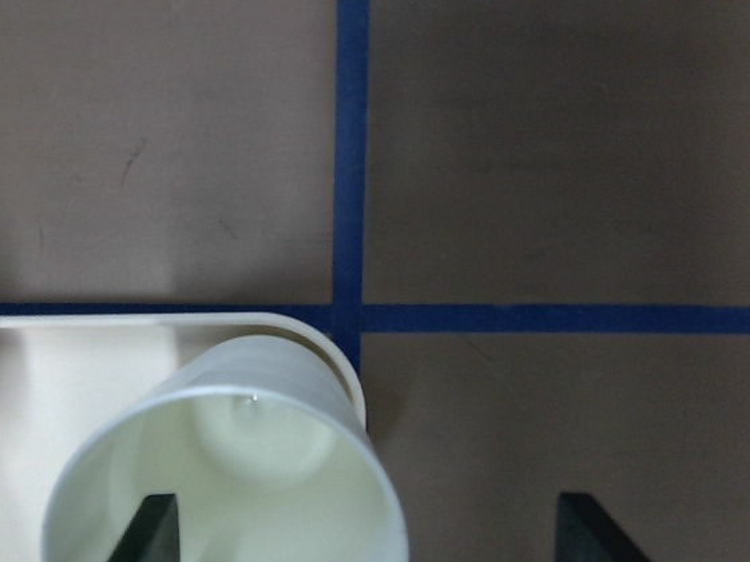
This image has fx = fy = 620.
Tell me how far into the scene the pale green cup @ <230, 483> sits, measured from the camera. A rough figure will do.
around 213 mm
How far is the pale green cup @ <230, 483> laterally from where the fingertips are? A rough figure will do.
left: 45 mm
